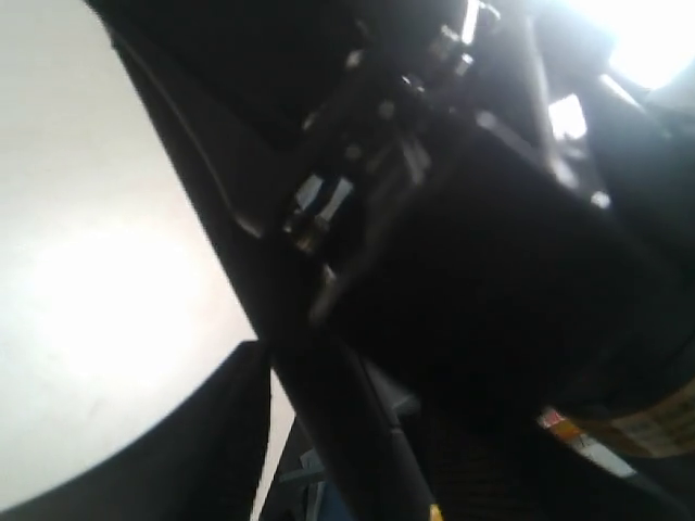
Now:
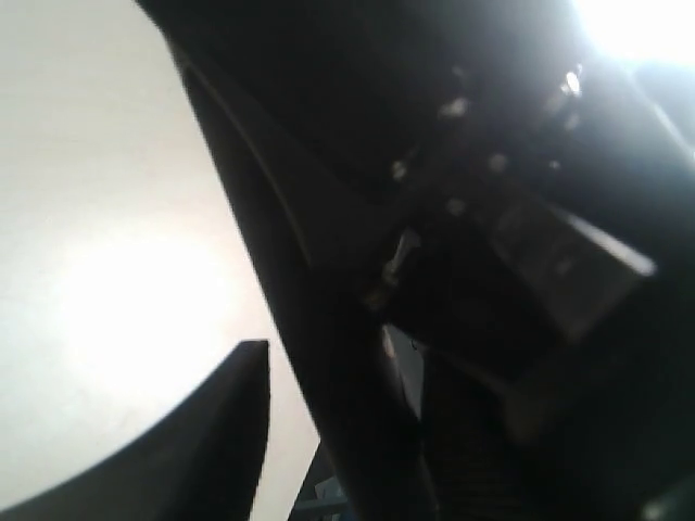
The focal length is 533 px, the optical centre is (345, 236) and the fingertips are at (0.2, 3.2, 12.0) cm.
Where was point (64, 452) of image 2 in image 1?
[37, 444]
